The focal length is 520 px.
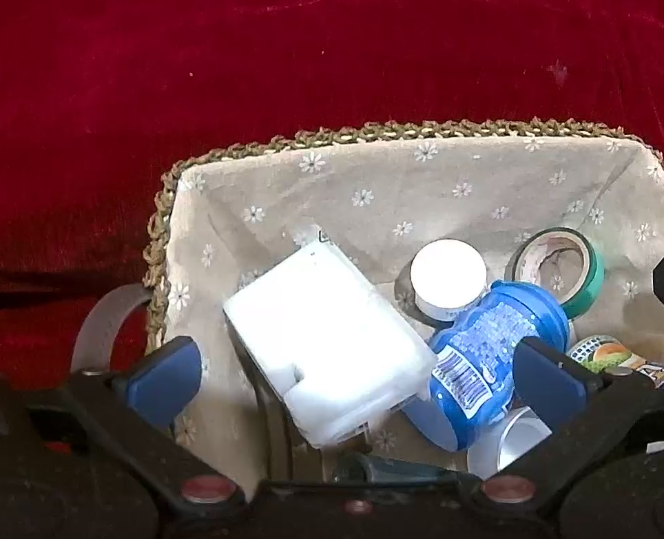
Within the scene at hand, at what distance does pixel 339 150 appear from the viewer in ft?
0.654

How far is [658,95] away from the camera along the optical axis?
230 millimetres

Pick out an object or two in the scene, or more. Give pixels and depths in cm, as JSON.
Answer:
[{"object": "green tape roll", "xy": [561, 261], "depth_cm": 25.3}, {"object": "woven basket", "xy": [417, 131], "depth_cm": 20.6}, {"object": "blue bottle", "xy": [493, 348], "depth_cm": 21.4}, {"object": "white-capped jar", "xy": [448, 275], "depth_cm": 24.6}, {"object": "white box", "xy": [328, 341], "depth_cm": 18.8}]

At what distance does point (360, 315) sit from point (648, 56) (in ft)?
0.733

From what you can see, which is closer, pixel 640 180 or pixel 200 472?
pixel 200 472

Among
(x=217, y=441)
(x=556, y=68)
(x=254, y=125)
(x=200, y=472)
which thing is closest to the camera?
(x=200, y=472)

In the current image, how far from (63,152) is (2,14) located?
3.93 inches

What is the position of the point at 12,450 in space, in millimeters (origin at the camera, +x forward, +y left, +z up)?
(63, 48, -28)

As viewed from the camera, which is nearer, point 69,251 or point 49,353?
point 69,251

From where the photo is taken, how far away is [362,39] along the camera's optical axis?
21.7 cm

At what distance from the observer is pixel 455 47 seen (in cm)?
22.2

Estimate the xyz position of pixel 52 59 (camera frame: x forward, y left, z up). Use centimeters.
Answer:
(20.0, 13.1, 9.3)

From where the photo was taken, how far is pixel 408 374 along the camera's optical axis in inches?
7.05

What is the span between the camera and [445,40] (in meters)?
0.222

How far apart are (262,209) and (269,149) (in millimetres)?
27

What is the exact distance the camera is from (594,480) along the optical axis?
59 mm

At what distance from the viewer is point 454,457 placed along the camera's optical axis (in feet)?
0.745

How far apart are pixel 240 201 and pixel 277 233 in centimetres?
2.9
